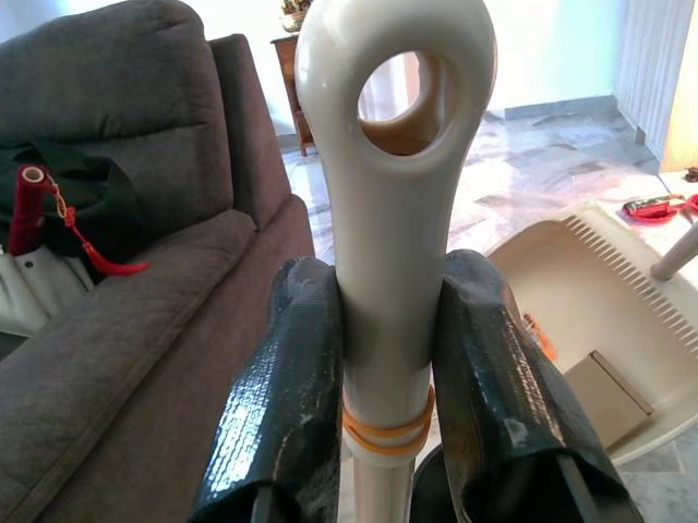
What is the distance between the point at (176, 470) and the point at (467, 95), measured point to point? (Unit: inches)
29.9 inches.
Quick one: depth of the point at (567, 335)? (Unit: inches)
21.6 inches.
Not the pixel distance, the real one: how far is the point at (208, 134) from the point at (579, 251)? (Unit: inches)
26.6 inches.
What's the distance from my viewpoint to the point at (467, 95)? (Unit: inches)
2.6 inches.
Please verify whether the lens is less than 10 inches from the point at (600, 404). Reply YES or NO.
NO.
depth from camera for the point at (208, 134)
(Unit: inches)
33.7 inches.
